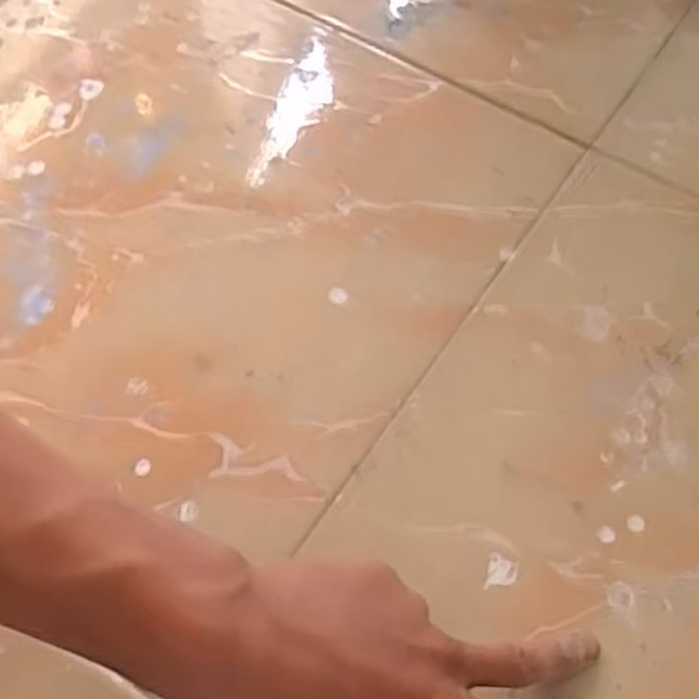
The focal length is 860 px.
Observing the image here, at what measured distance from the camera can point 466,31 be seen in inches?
22.98

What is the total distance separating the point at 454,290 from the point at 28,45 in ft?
1.133

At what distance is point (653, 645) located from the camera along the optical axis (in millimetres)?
376

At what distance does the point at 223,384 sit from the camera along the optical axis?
458mm

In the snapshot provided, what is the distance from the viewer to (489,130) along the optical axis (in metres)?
0.545

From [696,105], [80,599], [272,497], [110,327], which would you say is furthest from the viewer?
[696,105]

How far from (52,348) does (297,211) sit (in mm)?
155

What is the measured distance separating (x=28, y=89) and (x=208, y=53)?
11.6 cm

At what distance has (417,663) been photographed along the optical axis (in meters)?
0.302

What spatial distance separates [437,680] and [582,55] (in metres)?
0.434

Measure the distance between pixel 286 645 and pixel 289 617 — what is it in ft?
0.035

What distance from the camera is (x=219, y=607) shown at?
269 millimetres

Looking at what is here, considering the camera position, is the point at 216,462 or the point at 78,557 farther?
the point at 216,462

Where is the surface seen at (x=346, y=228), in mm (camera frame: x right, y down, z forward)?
(-1, -69, 500)

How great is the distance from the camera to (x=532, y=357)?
460mm

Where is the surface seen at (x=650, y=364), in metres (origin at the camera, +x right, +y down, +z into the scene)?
(0.162, 0.008, 0.449)

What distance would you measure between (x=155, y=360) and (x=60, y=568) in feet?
0.725

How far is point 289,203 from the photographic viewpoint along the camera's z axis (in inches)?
20.30

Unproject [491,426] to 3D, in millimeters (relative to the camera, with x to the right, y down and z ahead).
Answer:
(75, 40, 443)

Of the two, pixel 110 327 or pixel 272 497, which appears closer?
pixel 272 497

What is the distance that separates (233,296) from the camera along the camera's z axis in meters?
0.486

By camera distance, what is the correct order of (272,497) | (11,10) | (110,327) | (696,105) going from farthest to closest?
(11,10)
(696,105)
(110,327)
(272,497)
